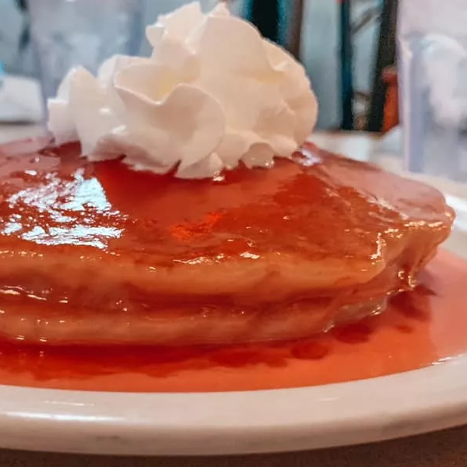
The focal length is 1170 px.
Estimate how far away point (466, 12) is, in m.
0.502
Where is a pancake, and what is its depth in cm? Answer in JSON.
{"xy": [157, 245], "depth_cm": 30.5}
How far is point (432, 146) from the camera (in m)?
0.522
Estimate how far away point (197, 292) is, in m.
0.303
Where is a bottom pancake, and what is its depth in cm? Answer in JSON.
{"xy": [106, 326], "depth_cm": 30.8}
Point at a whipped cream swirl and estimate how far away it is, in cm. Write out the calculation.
Location: (190, 100)
Endpoints: (50, 112), (311, 89)
Size in the image = √((311 - 50)² + (112 - 89)²) = 262 px
Actual size ≈ 8.3 cm
Depth = focal length · actual size / size in the image = 1170 · 8.3 / 262 = 37.1 cm
